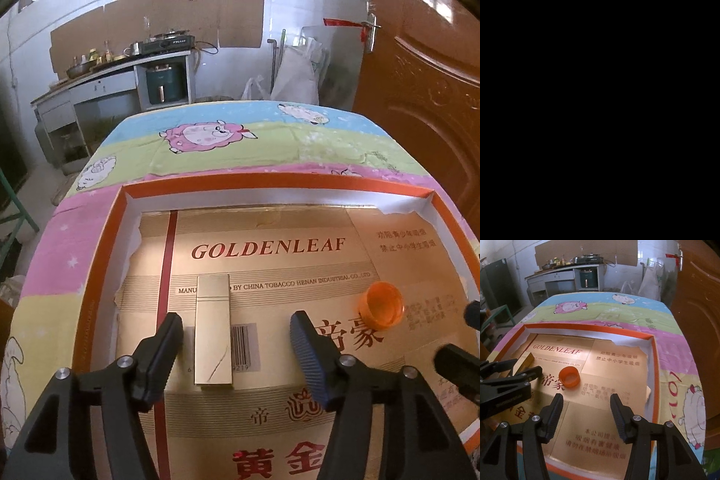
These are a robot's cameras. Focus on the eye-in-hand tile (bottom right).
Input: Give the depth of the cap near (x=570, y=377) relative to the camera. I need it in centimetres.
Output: about 16.8 cm
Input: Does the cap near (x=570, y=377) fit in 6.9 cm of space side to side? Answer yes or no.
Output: yes
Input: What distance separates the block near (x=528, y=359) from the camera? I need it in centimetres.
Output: about 19.6 cm
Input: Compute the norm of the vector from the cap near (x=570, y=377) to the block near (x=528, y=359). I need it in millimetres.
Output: about 94 mm
